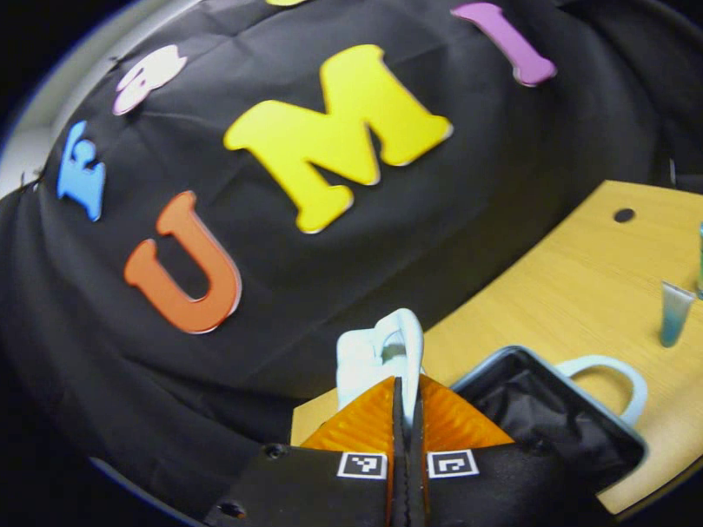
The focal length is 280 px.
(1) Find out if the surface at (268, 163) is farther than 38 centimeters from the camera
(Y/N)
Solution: Y.
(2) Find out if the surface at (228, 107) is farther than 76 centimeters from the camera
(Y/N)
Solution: N.
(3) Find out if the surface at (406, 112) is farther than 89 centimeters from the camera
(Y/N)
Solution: N.
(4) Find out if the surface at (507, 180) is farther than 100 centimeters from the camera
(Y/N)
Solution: N.
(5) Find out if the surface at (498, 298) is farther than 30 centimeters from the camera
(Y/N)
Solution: Y.
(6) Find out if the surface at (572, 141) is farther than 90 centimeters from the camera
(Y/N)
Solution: N.
